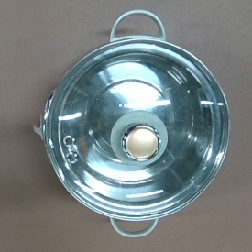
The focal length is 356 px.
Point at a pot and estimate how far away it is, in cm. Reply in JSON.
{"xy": [138, 141], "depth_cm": 41.1}
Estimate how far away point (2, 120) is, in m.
0.594
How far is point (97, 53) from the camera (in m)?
0.444
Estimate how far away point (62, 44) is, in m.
0.567
